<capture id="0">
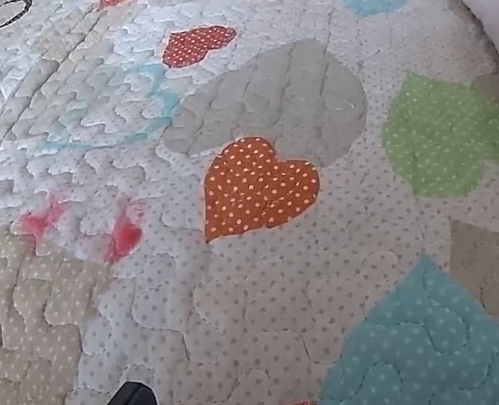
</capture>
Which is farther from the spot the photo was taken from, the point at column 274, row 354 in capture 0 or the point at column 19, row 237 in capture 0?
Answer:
the point at column 19, row 237 in capture 0
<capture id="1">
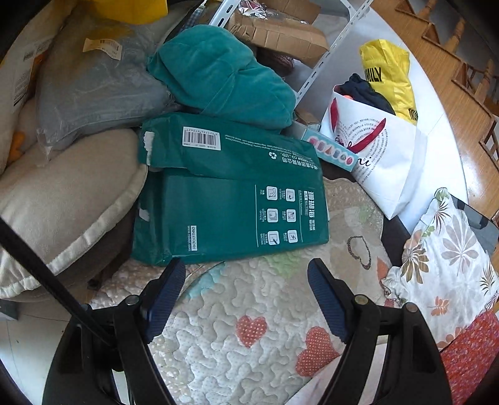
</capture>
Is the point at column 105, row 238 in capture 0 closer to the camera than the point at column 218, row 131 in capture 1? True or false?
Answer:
true
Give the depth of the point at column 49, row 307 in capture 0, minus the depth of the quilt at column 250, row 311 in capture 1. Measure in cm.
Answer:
-5.5 cm
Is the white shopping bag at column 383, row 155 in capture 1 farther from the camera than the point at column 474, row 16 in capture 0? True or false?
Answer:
true
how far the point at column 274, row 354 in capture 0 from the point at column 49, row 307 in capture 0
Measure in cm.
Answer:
10.1 cm
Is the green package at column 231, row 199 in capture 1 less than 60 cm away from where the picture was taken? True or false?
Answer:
true
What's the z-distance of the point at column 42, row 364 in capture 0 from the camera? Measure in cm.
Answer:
15.6 cm
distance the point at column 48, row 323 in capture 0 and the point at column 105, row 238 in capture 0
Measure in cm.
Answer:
4.7 cm
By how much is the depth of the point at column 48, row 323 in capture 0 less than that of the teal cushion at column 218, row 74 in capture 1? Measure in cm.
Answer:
11.1 cm
